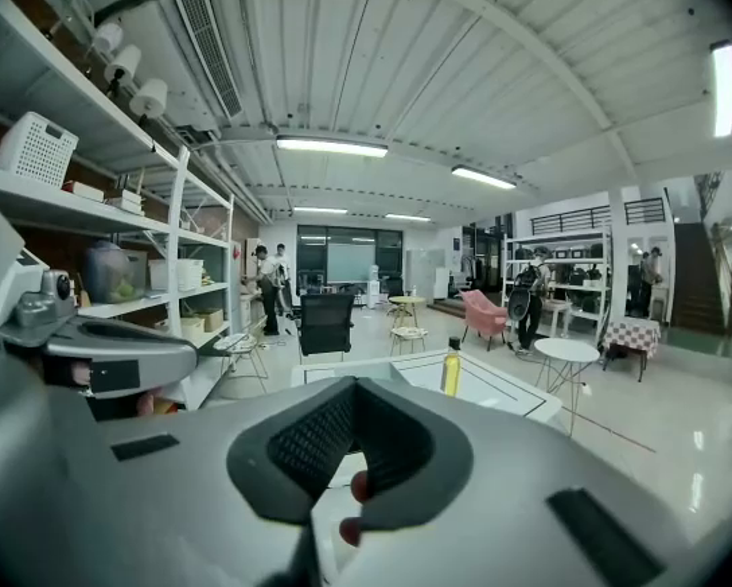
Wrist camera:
Question: Pixel [191, 278] further away than pixel [390, 267]?
Answer: No.

Question: In this picture, how far from the camera is the spot near [451, 373] in feet? Reply in plain English.
Answer: 1.9 feet or so.

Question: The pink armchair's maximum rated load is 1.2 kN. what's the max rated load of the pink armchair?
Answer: The pink armchair is rated for a maximum load of 1.2 kN.

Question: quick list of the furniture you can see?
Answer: Shelves, tables, black office chair, pink armchair

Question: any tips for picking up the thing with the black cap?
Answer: Grip it gently around the middle and keep it upright in case the cap is loose.

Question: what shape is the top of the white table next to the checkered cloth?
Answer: Round

